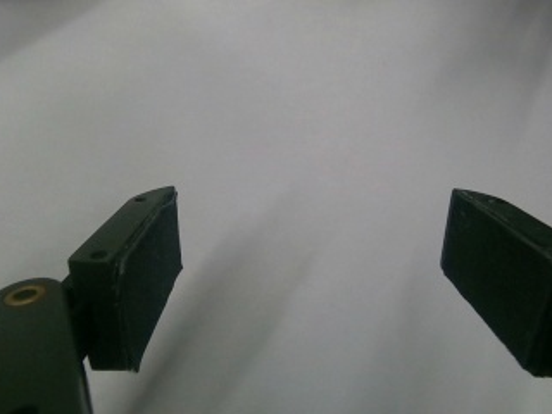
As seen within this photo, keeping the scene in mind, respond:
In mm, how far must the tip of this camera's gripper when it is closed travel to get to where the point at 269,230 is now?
43

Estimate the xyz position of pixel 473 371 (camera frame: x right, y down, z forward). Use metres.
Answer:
(0.078, 0.065, 0.147)

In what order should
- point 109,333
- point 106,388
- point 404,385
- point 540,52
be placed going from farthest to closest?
point 540,52, point 404,385, point 106,388, point 109,333

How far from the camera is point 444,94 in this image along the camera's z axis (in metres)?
0.214

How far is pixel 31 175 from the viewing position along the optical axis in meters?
0.139

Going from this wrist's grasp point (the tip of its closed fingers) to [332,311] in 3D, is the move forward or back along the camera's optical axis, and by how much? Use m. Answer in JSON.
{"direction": "forward", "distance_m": 0.032}

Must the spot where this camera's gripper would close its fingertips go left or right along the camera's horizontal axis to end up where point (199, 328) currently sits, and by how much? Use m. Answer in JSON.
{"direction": "left", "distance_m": 0.036}

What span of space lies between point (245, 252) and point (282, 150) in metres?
0.052

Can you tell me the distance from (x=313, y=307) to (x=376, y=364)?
0.031 meters

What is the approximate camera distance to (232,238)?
0.147 m

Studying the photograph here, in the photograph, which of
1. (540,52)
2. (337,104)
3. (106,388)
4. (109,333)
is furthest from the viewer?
(540,52)

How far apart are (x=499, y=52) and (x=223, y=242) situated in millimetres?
226

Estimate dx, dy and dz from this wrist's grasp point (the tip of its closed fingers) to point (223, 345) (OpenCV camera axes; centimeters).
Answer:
(-2.8, 4.6, 1.8)

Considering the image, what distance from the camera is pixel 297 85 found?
0.190m

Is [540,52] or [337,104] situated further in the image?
[540,52]

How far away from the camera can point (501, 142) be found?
0.684ft

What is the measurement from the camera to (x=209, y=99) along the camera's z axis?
174mm

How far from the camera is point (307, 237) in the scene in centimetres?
15.5

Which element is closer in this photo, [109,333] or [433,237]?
[109,333]

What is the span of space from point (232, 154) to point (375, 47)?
0.117 meters

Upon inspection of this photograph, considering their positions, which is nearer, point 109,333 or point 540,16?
point 109,333

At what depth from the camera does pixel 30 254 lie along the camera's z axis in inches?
4.99

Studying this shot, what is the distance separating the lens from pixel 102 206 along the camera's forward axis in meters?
0.140

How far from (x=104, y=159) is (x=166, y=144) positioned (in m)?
0.025

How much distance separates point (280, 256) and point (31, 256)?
8.8 centimetres

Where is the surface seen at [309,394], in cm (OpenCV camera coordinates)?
(1.2, 6.5, 12.9)

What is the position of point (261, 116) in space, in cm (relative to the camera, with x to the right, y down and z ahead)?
(-0.7, -4.3, 17.6)
